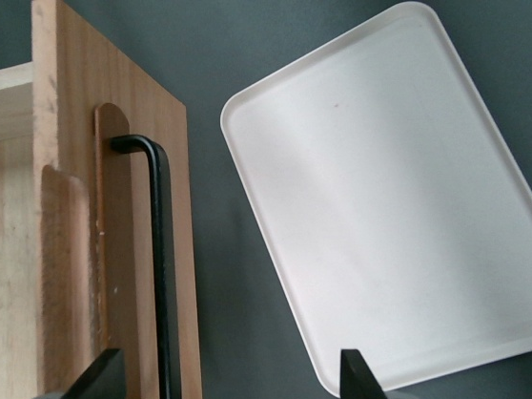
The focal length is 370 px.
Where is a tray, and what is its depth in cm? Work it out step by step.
Position in the image: (404, 228)
Opposite edges: (332, 40), (459, 369)
Size in pixels = sqrt((459 - 332)**2 + (369 - 40)**2) = 353 px
Actual size ~ 39.7 cm
Distance = focal length * actual size / size in pixels = 370 * 39.7 / 353 = 41.6 cm
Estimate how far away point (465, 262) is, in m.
0.38
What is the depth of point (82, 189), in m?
0.18
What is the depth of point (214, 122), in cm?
48.3
